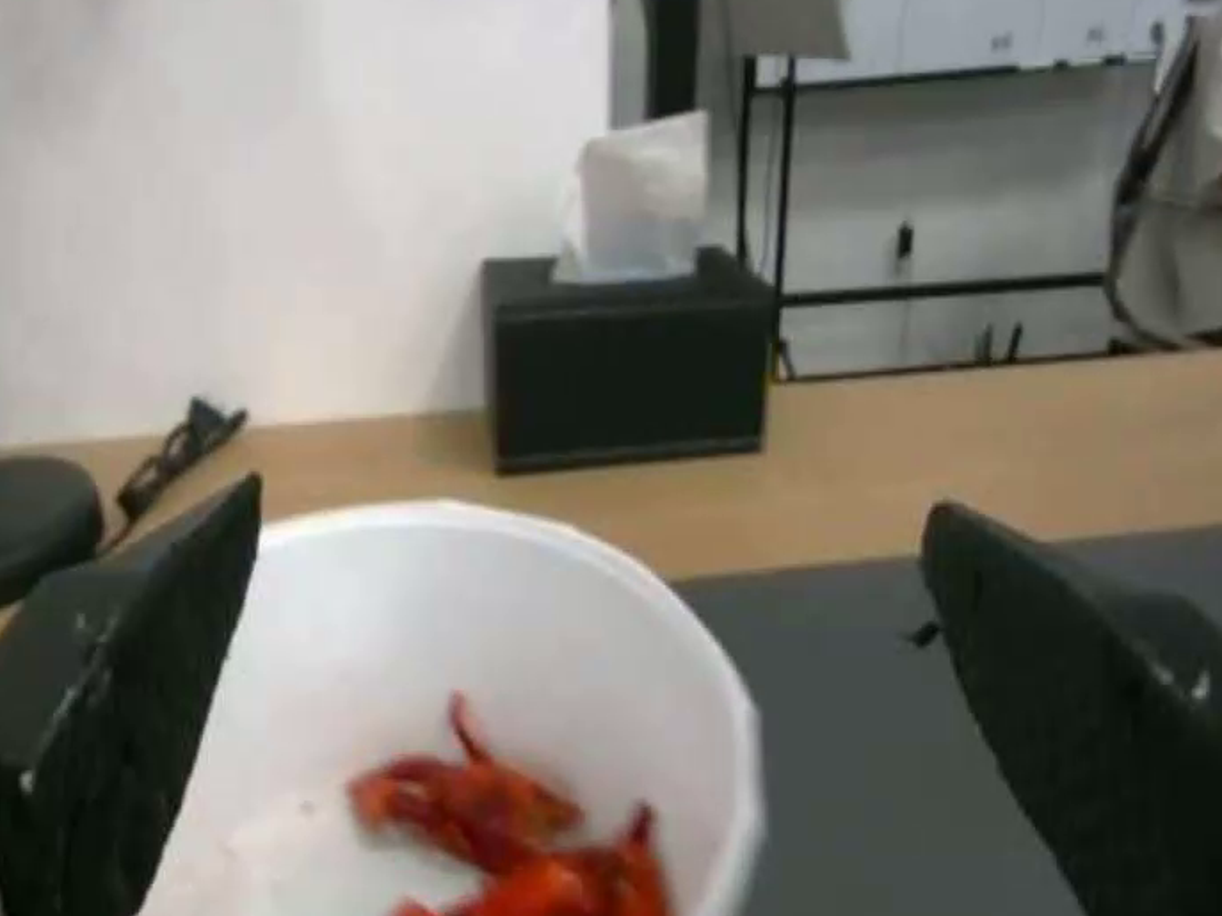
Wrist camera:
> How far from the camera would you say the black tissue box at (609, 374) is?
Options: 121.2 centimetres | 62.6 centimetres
62.6 centimetres
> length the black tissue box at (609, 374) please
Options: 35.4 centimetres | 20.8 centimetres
20.8 centimetres
